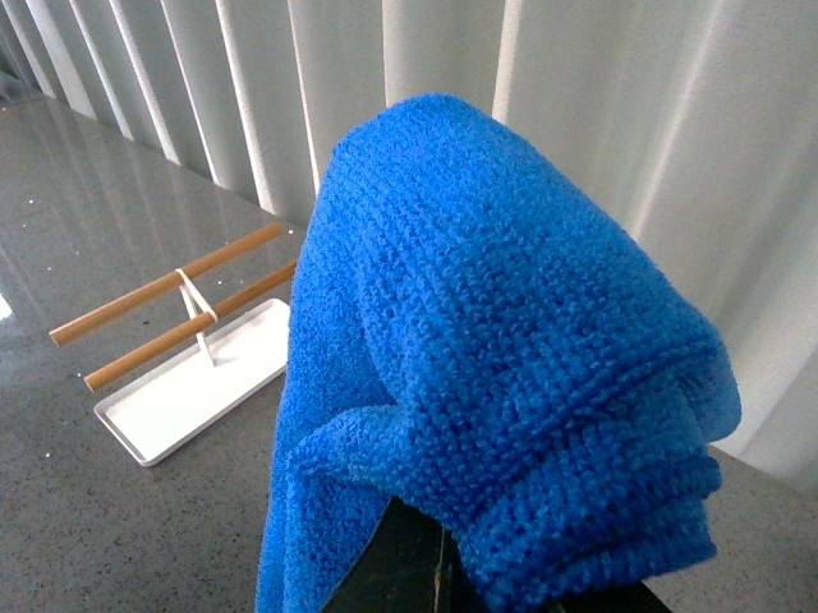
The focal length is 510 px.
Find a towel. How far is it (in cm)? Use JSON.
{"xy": [510, 370], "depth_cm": 6.6}
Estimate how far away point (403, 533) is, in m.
0.064
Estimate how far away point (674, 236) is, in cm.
46.0
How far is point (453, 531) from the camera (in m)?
0.065
